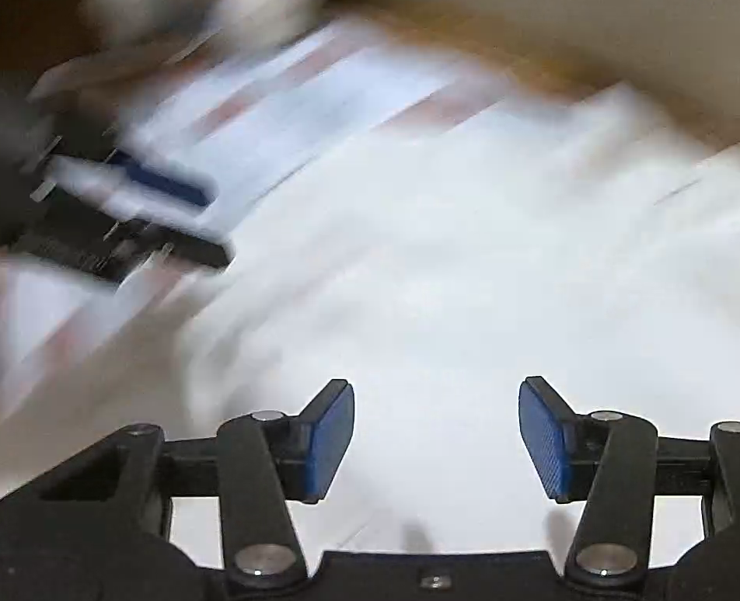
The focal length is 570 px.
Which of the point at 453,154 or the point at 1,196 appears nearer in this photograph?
the point at 1,196

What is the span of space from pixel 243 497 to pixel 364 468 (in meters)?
0.17

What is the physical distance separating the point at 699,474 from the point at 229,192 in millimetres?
355

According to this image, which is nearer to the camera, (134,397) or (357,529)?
(357,529)

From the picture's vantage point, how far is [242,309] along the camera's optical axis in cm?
30.8

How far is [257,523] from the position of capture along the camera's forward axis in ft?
0.22

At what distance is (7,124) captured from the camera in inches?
8.95

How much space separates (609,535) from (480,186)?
0.28 meters

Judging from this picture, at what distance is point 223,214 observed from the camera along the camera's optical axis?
372 millimetres

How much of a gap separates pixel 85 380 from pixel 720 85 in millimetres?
484

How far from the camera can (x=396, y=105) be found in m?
0.40

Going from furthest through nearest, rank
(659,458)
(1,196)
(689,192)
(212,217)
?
(212,217) > (689,192) > (1,196) > (659,458)

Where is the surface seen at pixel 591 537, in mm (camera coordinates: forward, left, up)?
(61, -25, -29)

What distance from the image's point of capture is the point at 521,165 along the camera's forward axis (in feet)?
1.08

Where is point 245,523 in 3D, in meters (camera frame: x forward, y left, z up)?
(0.067, 0.016, -0.028)

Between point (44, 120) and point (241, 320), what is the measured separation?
0.15m

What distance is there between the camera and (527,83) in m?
0.38

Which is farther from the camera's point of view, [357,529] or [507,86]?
[507,86]

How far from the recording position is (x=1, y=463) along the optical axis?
11.39 inches

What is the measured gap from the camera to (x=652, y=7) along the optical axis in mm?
376

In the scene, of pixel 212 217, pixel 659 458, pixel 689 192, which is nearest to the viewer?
pixel 659 458

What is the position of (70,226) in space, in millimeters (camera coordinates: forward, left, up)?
(239, 139, 31)

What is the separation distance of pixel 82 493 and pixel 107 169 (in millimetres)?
267
